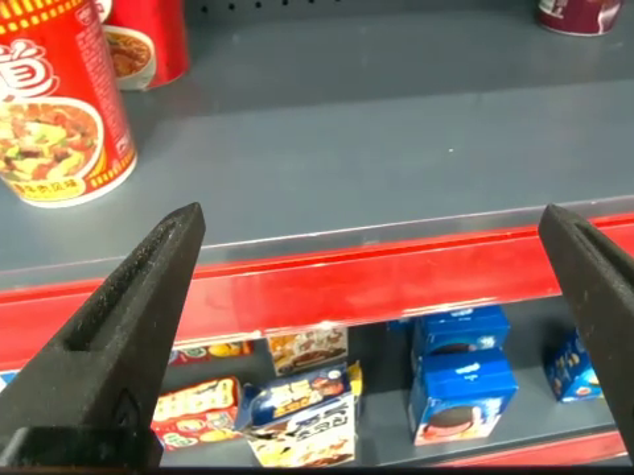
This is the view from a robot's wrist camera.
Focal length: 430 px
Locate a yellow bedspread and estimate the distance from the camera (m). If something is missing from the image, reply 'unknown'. unknown
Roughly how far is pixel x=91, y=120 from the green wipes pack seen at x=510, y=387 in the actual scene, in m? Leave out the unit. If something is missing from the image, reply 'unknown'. unknown
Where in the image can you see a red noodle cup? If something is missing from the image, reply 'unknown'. x=35, y=91
